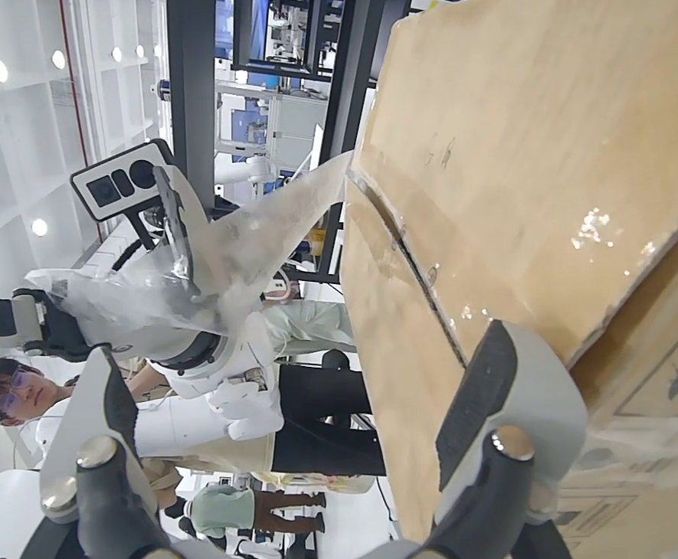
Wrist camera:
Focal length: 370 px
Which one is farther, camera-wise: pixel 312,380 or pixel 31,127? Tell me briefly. Probably pixel 31,127.
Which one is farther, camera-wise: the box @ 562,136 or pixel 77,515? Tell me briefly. Probably the box @ 562,136.
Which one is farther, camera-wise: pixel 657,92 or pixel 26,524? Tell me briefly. Probably pixel 26,524.
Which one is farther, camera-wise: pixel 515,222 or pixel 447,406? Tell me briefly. Probably pixel 447,406.
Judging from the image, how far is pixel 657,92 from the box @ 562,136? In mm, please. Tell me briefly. The distance is about 26 millimetres.
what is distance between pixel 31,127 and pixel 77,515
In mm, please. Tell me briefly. About 5027 millimetres apart.
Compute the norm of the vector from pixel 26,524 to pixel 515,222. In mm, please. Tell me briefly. Best guess: 527 millimetres.
